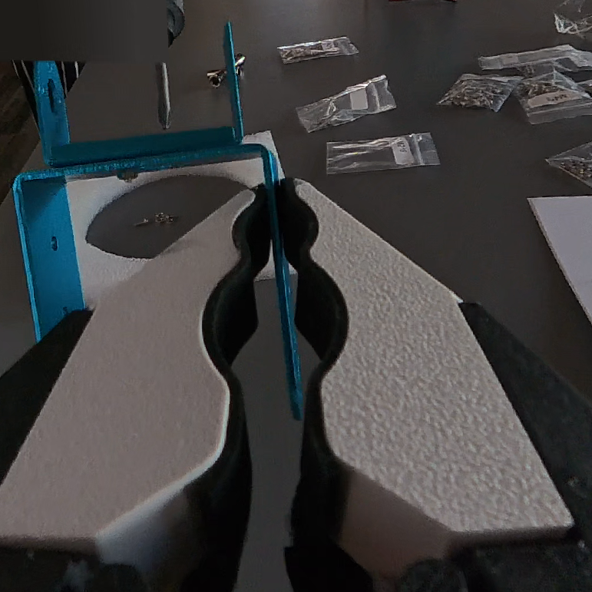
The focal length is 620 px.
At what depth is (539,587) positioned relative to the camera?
6.3 cm

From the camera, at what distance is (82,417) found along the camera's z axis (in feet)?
0.26

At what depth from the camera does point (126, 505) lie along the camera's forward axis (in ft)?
0.23

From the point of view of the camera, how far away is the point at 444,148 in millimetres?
346

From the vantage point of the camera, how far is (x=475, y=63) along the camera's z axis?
1.441ft

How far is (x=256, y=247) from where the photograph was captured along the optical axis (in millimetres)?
121
